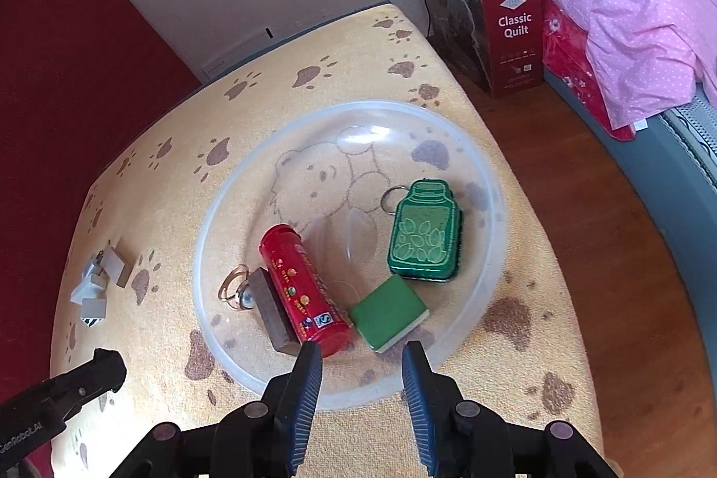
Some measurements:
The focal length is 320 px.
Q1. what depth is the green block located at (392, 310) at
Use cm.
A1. 17.7 cm

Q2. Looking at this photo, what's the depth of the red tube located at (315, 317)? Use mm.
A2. 173 mm

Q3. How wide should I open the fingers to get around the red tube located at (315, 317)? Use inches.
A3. 1.1 in

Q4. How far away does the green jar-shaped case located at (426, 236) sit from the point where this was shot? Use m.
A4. 0.185 m

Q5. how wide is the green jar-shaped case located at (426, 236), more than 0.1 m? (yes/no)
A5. no

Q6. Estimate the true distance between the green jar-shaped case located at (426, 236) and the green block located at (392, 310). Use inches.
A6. 1.9 in

